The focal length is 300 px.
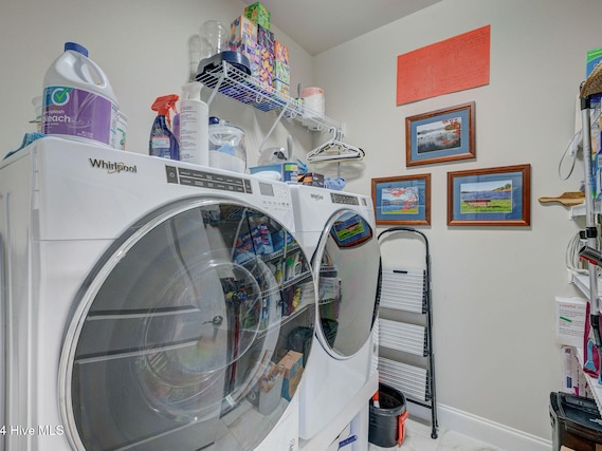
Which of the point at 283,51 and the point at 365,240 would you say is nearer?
the point at 365,240

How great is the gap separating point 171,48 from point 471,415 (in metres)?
2.57

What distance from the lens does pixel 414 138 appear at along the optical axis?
1.93 m

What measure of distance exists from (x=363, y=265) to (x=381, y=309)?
0.82m

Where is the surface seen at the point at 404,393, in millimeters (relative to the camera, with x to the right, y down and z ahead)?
(653, 1056, 1854)

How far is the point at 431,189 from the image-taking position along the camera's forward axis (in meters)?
1.88

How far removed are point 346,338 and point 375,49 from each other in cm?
197

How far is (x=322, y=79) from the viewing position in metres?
2.39

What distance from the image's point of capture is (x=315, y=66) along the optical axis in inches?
95.8

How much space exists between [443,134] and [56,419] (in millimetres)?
2048

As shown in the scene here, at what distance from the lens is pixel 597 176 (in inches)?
41.1

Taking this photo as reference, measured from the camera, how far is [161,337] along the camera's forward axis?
665 mm

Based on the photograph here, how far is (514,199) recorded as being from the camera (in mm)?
1603

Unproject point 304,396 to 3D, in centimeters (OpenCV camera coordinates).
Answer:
(1, 58, 101)

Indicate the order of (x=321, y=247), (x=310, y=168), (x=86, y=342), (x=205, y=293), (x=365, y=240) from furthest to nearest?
(x=310, y=168)
(x=365, y=240)
(x=321, y=247)
(x=205, y=293)
(x=86, y=342)

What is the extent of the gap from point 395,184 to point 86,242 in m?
1.83

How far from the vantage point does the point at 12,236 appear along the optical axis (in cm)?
59

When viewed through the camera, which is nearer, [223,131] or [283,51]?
[223,131]

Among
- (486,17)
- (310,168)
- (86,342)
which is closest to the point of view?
(86,342)

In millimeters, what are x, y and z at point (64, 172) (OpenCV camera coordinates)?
(-413, -92, 526)

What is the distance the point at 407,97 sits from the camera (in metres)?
1.96

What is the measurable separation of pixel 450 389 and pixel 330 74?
2352mm

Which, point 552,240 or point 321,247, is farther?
point 552,240
